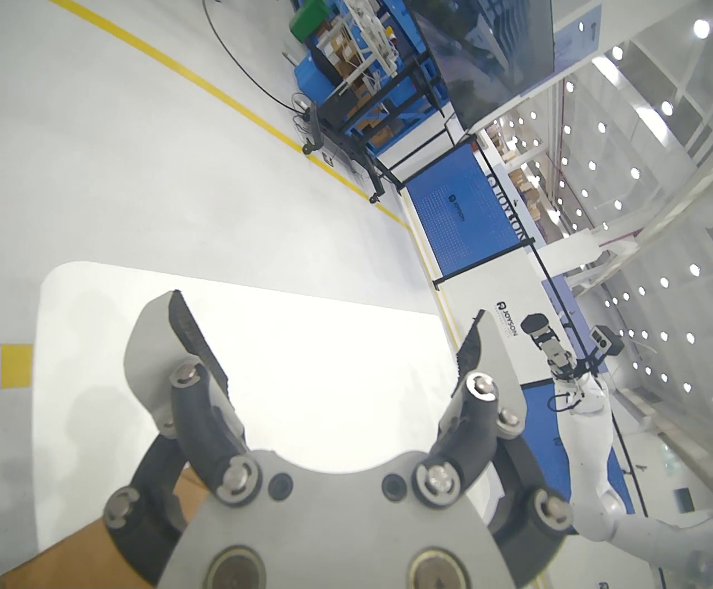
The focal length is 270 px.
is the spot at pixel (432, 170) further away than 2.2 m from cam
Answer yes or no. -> yes
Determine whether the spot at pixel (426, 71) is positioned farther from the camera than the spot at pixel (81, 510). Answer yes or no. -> yes
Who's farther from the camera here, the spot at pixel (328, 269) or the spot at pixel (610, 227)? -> the spot at pixel (610, 227)
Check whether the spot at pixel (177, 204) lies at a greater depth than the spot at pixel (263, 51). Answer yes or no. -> no
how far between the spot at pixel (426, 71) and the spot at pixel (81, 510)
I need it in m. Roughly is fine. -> ~2.8 m
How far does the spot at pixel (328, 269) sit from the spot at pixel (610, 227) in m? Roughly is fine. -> ~5.2 m
